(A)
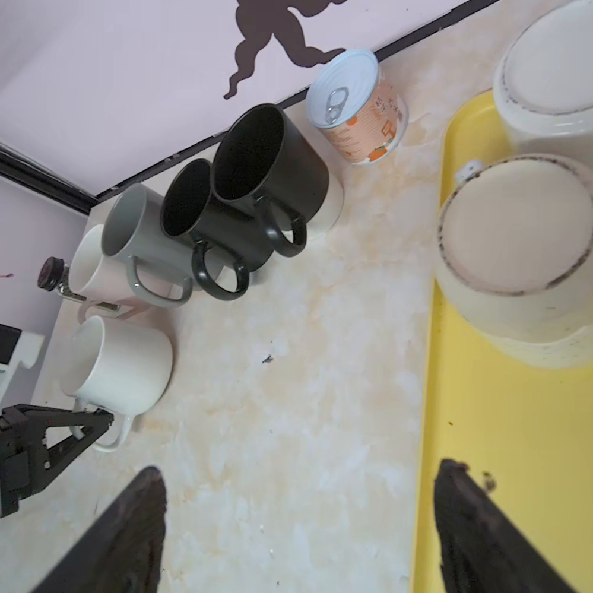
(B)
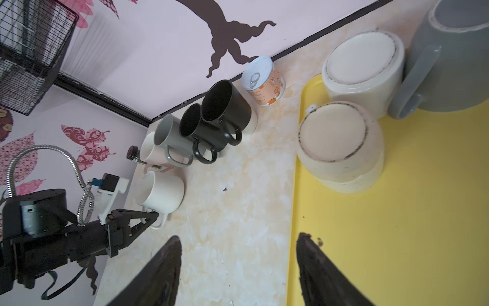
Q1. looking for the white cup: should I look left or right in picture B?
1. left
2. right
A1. 1

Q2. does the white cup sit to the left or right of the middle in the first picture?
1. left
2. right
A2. 1

